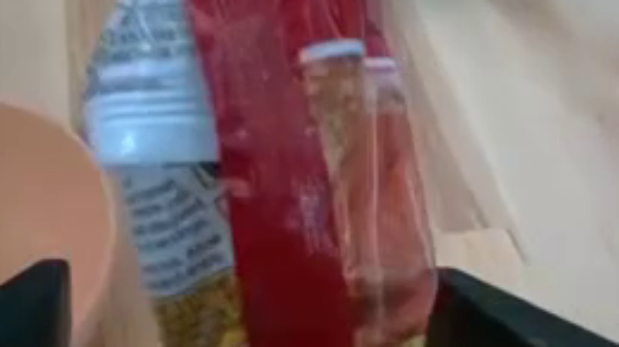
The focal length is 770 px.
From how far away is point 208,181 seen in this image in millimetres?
96

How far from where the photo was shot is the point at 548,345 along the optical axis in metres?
0.082

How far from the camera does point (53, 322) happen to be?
89 millimetres

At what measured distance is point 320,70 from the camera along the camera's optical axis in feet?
0.294

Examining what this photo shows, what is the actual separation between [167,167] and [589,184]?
0.368 m

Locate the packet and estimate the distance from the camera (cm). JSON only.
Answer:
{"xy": [274, 141], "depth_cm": 8.9}

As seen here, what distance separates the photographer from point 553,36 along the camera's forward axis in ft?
1.617

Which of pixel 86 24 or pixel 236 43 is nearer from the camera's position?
pixel 236 43

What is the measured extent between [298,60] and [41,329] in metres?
0.043

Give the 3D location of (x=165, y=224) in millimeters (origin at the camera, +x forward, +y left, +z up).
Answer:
(99, 19, -7)

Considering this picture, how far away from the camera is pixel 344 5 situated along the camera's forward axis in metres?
0.092

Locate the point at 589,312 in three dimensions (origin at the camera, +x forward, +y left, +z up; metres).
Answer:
(0.383, -0.126, -0.064)

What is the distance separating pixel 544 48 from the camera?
487mm

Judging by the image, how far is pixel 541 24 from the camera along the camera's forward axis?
50.0cm

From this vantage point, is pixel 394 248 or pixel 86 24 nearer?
pixel 394 248
